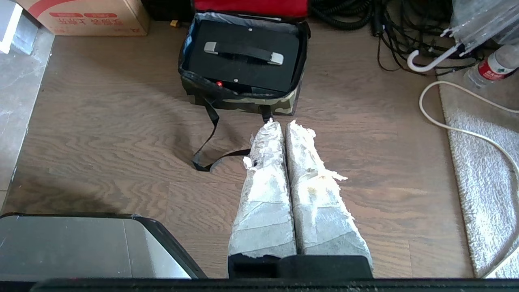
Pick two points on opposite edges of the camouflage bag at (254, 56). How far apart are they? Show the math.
Real size ≈ 30.7 cm
Endpoints: (179, 55), (306, 57)
Size in the image = √((306 − 179)² + (57 − 55)²) = 127 px
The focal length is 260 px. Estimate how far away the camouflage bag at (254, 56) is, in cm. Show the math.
Distance = focal length × real size / size in the image = 260 × 30.7 / 127 = 62.9 cm
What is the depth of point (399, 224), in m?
0.661
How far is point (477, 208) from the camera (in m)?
0.670
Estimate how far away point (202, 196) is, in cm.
68.9
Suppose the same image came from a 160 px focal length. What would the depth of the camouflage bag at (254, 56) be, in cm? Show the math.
Distance = focal length × real size / size in the image = 160 × 30.7 / 127 = 38.7 cm
